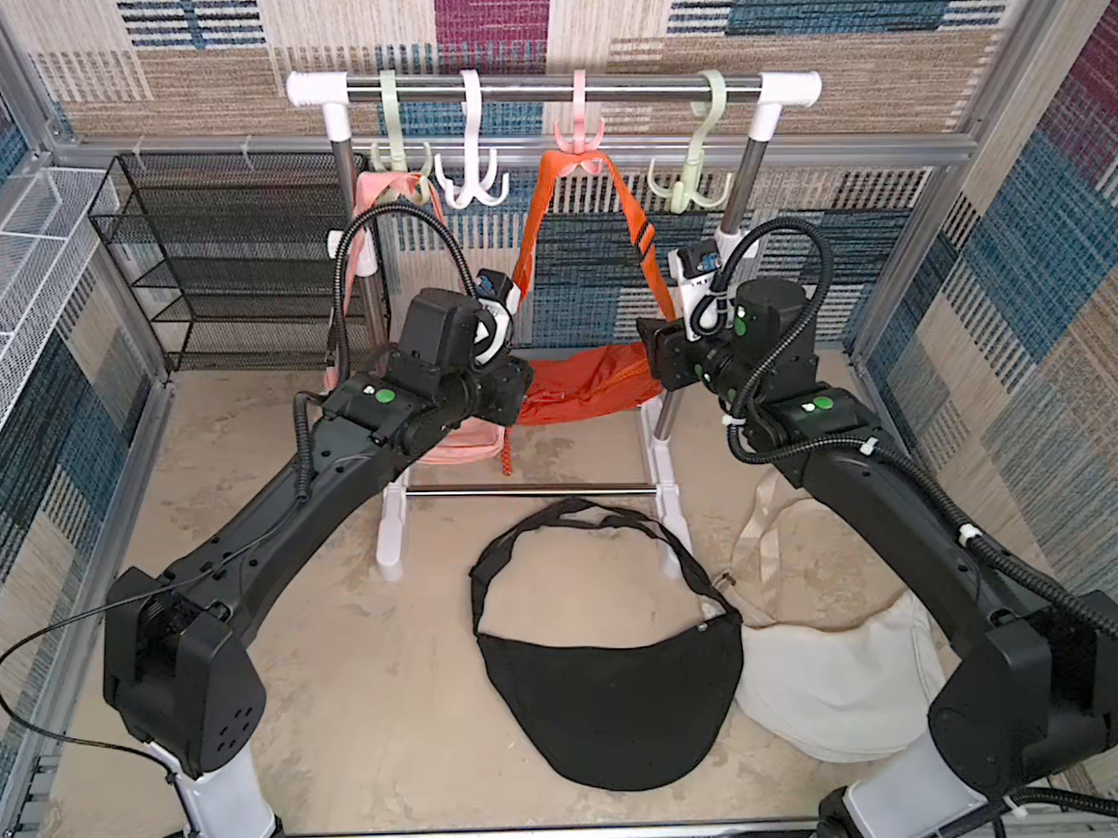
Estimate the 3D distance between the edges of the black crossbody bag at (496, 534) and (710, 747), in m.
0.357
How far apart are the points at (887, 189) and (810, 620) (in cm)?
61.5
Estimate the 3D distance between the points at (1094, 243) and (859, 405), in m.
0.427
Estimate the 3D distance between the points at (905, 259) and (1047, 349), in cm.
28.9
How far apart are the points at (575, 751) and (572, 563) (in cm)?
25.0
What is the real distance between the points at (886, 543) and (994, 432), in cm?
55.9
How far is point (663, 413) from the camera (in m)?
1.005
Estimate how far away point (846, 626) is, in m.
0.914
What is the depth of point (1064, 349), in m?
0.828
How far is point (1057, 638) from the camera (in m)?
0.485
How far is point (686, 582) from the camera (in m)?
0.921
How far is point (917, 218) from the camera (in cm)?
105.2
